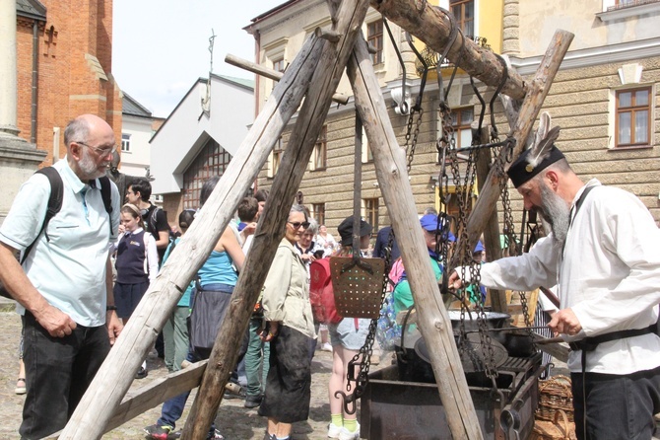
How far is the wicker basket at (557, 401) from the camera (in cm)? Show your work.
Endpoints: (553, 376), (553, 422)
True span ≈ 31.2 cm
Span in pixels = 422 − 376 = 46 px
Focal length ≈ 630 px
Depth = focal length × true span / span in pixels = 630 × 31.2 / 46 = 427.3 cm
